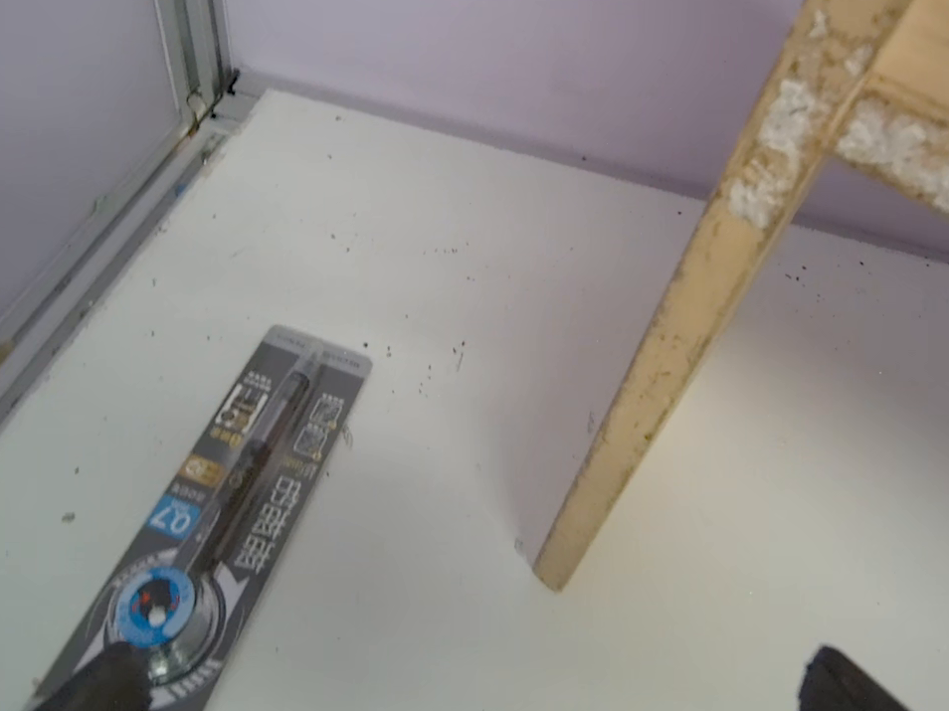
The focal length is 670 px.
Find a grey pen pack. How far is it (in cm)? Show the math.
Pixel: (180, 592)
Edges: (137, 532), (261, 594)
Apparent span = √((261 − 137)² + (594 − 532)²) = 139 px
Physical span ≈ 5.6 cm
Distance from the camera = focal length × physical span ÷ apparent span = 670 × 5.6 ÷ 139 = 27.0 cm
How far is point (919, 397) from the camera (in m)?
0.36
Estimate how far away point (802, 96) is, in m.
0.12
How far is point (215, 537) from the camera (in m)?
0.26
